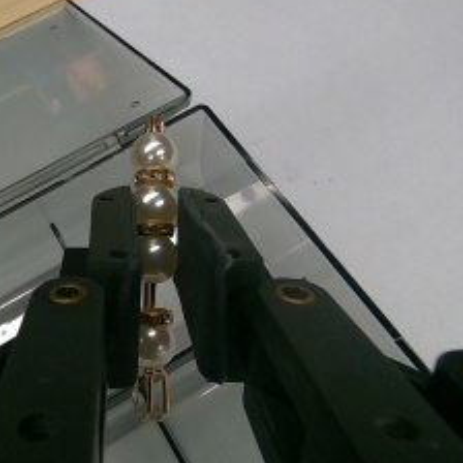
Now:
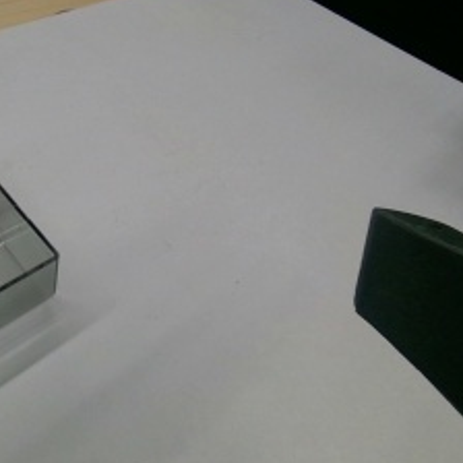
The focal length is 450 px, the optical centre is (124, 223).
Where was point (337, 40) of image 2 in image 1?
out of view
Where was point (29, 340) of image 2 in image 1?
out of view
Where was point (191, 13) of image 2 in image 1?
out of view
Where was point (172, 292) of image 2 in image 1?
out of view
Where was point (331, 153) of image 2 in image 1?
out of view
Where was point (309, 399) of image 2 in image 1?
out of view
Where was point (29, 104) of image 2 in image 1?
[311, 57]
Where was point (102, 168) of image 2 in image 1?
[454, 181]
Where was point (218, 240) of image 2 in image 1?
out of view
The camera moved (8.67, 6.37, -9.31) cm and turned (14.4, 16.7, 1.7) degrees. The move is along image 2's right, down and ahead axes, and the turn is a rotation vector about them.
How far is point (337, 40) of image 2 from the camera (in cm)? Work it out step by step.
Match in image 1: out of view, so can't triangulate
Depth ~ 45.6 cm
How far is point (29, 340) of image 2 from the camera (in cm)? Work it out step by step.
Match in image 1: out of view, so can't triangulate
Depth ~ 21.6 cm
